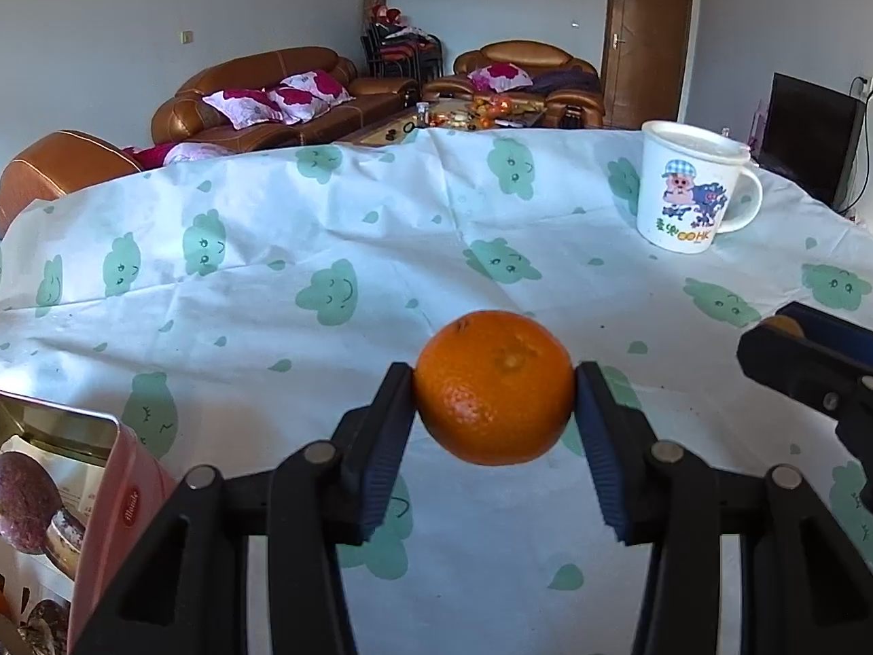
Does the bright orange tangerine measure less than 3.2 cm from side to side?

no

